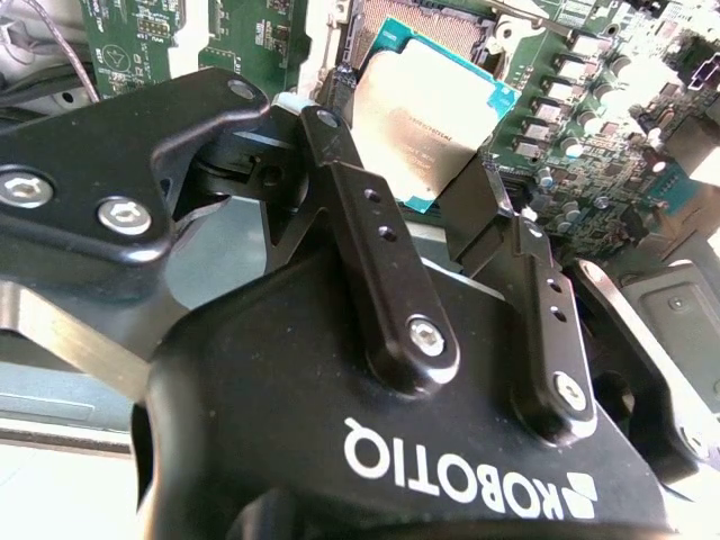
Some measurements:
Q1. Along the viewing direction, how far away is the point at <332, 335>?
A1. 62 mm

Q2. please estimate depth for the point at <62, 189>
A2. 57 mm

Q3. Distance of the point at <518, 266> relative to the point at <62, 189>?
A3. 84 mm

Q4. In terms of distance to the camera, which is greater: the point at <599, 119> or the point at <691, 485>?
A4. The point at <599, 119>

